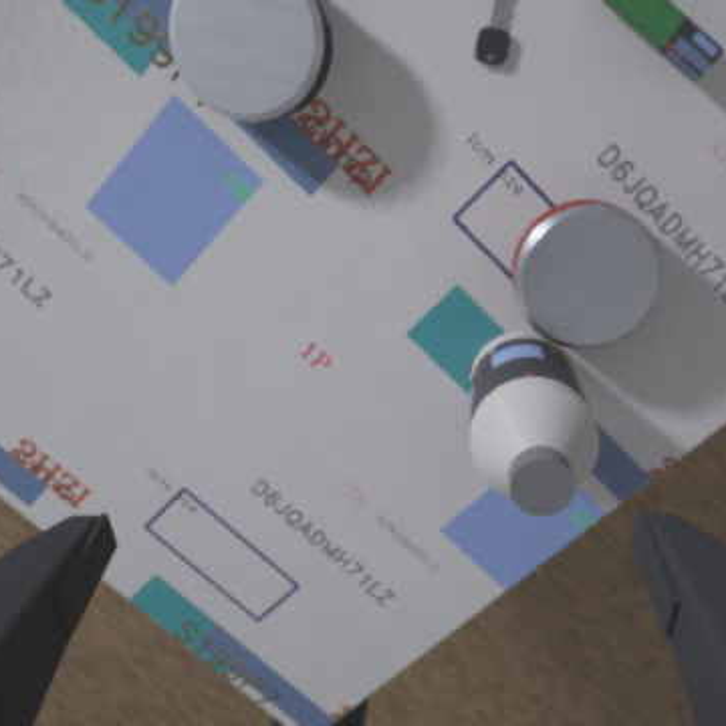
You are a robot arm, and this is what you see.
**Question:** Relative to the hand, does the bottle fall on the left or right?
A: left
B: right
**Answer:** B: right

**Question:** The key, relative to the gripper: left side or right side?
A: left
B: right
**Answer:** B: right

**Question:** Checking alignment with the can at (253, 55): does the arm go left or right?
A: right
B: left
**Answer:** B: left

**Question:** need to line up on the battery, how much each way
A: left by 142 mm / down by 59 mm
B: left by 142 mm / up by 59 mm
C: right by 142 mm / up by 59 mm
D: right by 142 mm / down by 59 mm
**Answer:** C: right by 142 mm / up by 59 mm

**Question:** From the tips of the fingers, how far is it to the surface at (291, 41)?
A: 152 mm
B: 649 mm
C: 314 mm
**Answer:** C: 314 mm

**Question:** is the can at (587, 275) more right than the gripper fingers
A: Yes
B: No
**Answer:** A: Yes

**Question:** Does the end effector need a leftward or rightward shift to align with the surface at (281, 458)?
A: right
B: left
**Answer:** B: left

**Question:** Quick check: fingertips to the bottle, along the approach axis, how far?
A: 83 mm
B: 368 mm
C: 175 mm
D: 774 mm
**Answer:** C: 175 mm

